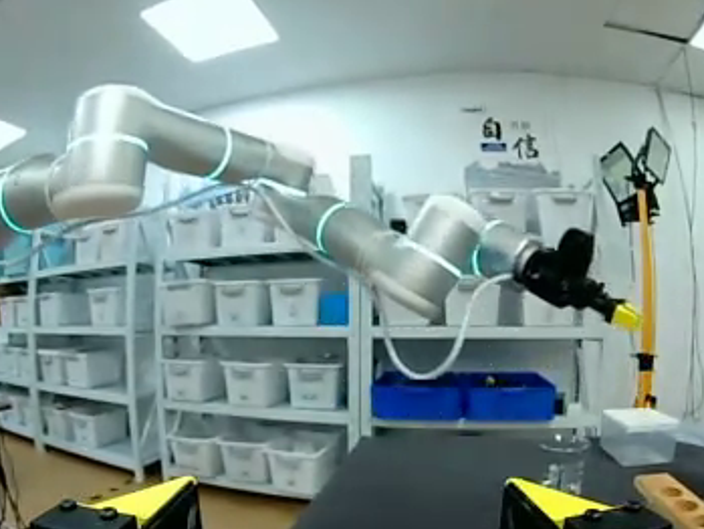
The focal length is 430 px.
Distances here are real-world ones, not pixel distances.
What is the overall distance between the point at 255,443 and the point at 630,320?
6.649 ft

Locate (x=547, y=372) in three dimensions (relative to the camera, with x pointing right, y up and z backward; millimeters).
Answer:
(1137, -591, -2226)

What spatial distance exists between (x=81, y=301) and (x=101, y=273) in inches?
10.31

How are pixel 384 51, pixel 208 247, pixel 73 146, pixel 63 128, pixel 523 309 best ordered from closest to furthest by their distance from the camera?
pixel 73 146, pixel 523 309, pixel 208 247, pixel 384 51, pixel 63 128

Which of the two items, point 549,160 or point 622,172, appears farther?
point 549,160

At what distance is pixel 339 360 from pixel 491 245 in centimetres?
181.8

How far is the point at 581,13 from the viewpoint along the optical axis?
1.813 metres

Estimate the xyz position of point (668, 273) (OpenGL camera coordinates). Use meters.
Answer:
(1.897, 0.031, -2.054)

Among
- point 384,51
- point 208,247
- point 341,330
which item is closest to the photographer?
point 341,330

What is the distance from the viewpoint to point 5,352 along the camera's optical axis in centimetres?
274.4

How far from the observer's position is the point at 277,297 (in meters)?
2.142

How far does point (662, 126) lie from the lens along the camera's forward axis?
2.219 metres

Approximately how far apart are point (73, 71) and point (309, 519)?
10.254 feet

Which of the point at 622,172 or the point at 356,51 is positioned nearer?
the point at 622,172

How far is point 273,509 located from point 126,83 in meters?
2.930

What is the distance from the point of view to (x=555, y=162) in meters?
2.364

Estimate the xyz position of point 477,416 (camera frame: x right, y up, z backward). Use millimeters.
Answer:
(554, -655, -1729)

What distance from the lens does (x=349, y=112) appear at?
2727 mm

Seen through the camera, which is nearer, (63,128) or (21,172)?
(21,172)

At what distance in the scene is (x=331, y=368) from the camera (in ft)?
6.600

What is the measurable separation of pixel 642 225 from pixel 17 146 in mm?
4809

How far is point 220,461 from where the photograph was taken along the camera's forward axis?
206.4cm

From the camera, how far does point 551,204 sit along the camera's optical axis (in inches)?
73.20
